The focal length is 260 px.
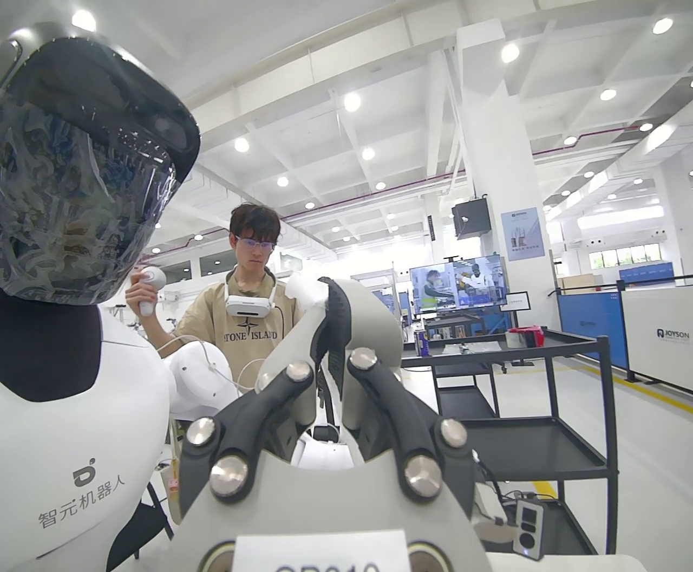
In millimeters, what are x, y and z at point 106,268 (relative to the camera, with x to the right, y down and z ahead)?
(-223, -15, 236)

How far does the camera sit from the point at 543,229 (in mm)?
2946

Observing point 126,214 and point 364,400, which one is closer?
point 364,400

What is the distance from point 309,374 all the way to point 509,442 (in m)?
1.044

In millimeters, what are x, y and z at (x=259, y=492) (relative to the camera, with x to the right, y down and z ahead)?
(-18, 45, 55)

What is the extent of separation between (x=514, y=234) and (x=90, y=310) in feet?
11.976

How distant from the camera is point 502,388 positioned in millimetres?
2606

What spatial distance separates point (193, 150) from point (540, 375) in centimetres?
358.4

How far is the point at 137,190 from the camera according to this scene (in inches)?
9.04

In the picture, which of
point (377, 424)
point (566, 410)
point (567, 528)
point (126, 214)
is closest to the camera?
point (377, 424)

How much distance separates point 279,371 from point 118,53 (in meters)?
0.255

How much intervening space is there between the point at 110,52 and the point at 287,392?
0.262 metres

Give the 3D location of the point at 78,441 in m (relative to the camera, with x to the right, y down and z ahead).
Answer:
(-0.245, 0.145, 0.221)

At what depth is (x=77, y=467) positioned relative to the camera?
0.214m

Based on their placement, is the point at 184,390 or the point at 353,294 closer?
the point at 353,294

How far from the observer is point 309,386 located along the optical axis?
7.9 cm

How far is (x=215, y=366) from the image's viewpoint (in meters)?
0.461

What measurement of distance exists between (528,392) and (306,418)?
10.220ft

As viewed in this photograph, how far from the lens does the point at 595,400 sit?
82.42 inches

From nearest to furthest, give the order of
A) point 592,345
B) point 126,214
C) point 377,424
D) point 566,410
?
1. point 377,424
2. point 126,214
3. point 592,345
4. point 566,410

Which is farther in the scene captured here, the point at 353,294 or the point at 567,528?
the point at 567,528

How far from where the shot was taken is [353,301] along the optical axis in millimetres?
104

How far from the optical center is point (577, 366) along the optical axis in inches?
114.49
